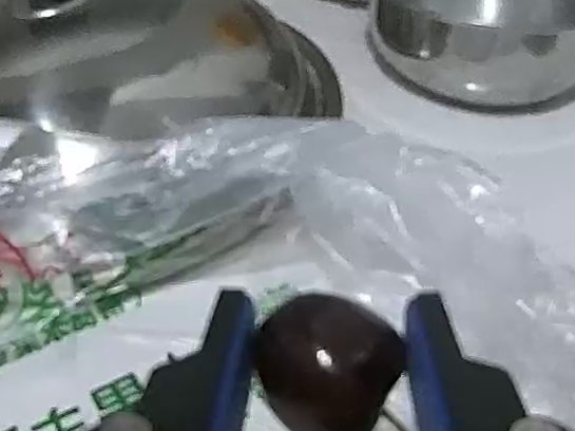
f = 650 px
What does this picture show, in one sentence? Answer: It shows a close-up of a gripper with a dark, shiny round fruit between its jaws, above a printed plastic bag and near metal cookware.
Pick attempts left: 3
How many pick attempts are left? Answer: There are 3 pick attempts left.
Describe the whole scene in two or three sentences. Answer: A gripper's two jaws are around a glossy, dark red, cherry-like fruit at the bottom of the view. Beneath and behind it lies a crinkled plastic bag with green printed characters. Shiny metal cookware stands on a white surface at the back.
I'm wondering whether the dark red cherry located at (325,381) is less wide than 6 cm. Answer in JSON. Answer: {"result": true}
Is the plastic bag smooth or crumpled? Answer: Crumpled
